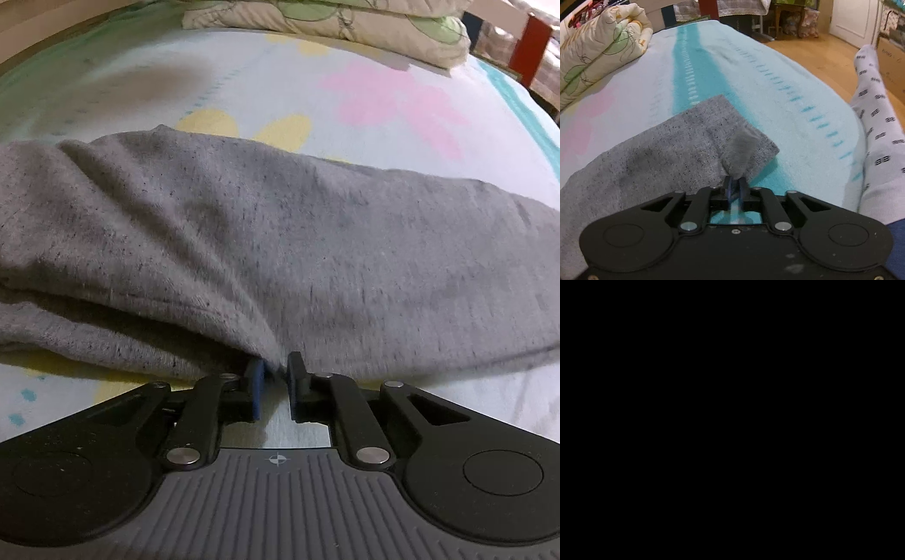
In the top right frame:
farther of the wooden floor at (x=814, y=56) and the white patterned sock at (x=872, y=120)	wooden floor
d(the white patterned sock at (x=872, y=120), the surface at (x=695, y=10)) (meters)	1.437
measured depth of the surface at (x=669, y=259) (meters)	0.039
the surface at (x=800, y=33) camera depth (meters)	1.498
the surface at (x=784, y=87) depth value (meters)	0.323
